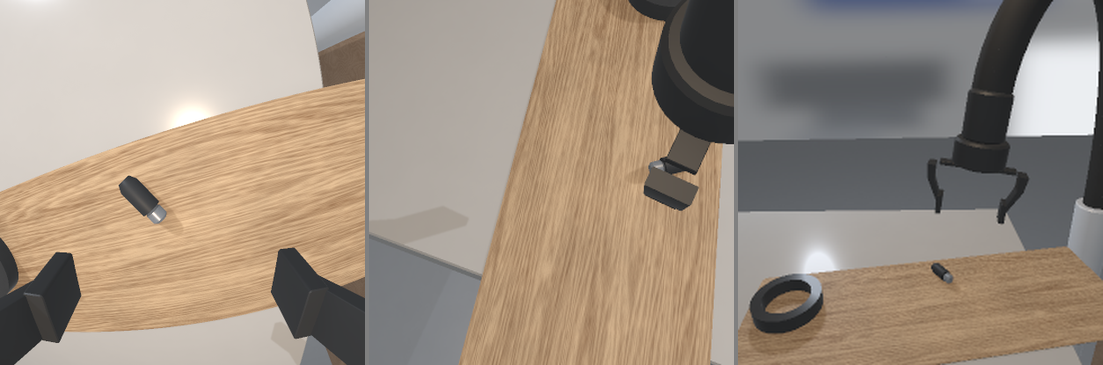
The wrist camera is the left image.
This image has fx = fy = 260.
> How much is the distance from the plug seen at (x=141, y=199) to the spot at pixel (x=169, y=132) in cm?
Roughly 6.3cm.
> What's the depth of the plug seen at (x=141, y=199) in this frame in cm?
Around 22.2cm.
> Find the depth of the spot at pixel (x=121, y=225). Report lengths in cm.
It's about 25.2cm away.
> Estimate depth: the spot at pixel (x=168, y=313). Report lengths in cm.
It's roughly 28.0cm from the lens.
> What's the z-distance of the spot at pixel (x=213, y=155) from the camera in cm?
About 22.5cm.
